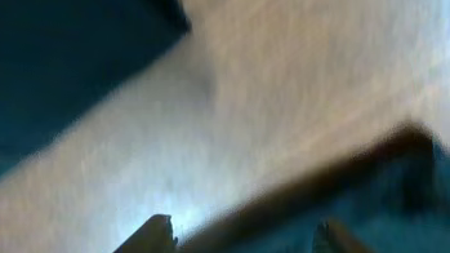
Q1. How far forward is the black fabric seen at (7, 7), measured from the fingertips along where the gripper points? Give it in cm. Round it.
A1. 5 centimeters

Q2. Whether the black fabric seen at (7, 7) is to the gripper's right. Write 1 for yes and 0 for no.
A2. 0

